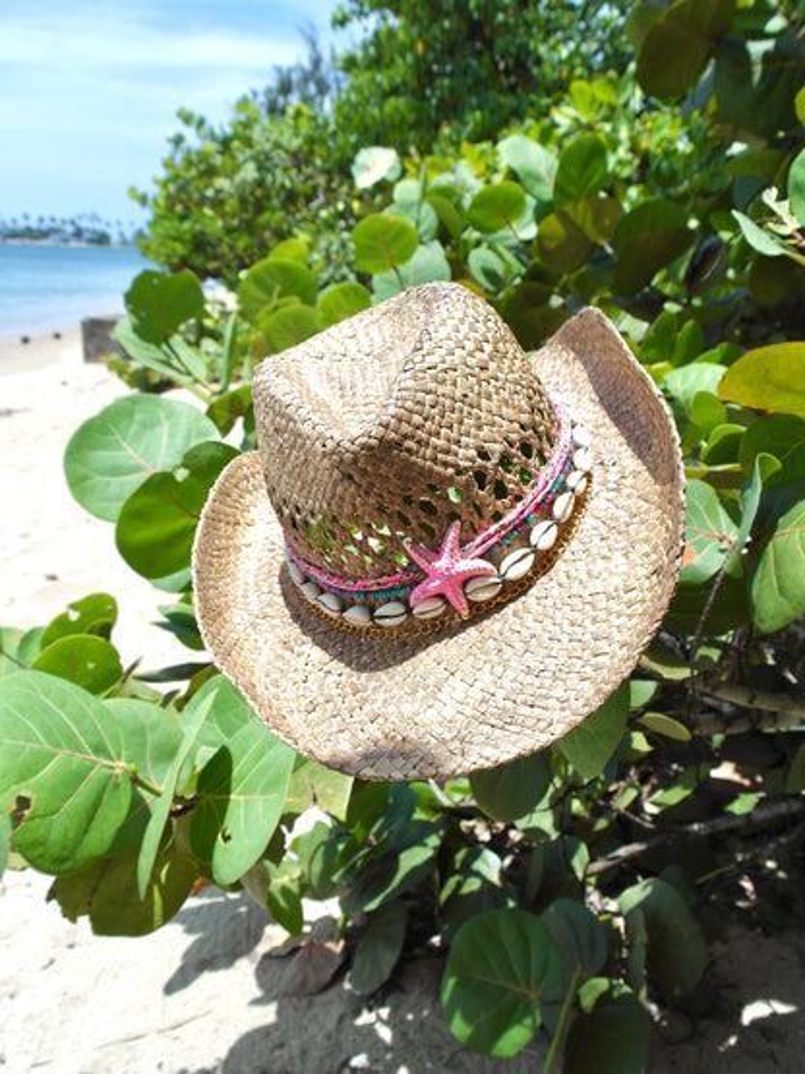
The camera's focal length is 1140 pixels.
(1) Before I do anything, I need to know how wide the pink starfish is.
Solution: 0.055 metres.
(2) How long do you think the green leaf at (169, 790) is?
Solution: 0.131 metres.
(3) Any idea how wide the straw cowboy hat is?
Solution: 0.335 metres.
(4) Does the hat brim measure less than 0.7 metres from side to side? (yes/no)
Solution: Yes.
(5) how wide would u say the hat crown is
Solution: 0.163 metres.
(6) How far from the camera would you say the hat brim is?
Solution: 0.726 metres.
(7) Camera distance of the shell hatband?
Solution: 0.728 metres.
